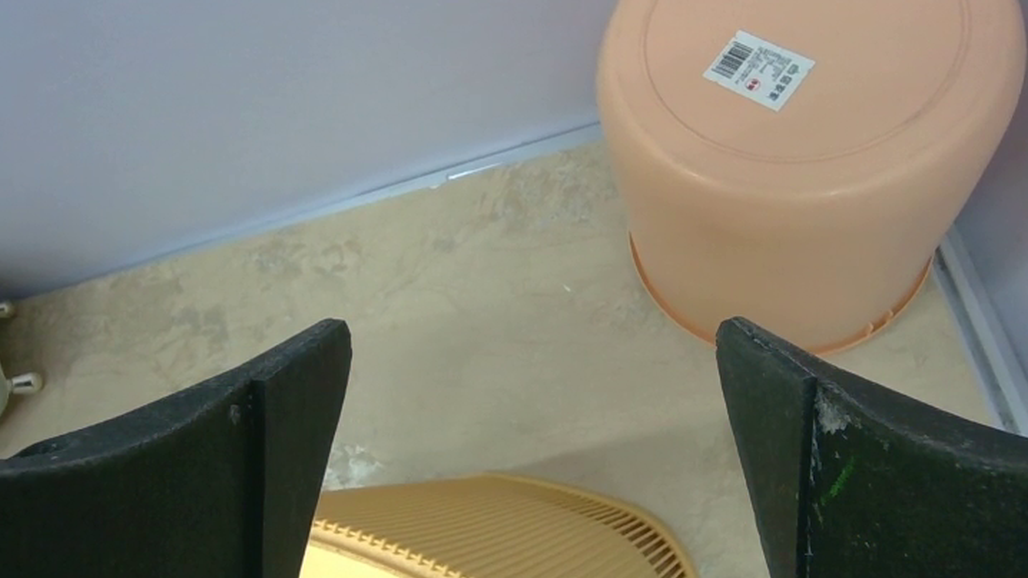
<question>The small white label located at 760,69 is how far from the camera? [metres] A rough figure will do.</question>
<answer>0.30 metres.</answer>
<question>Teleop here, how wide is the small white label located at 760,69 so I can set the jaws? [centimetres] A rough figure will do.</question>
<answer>4 centimetres.</answer>
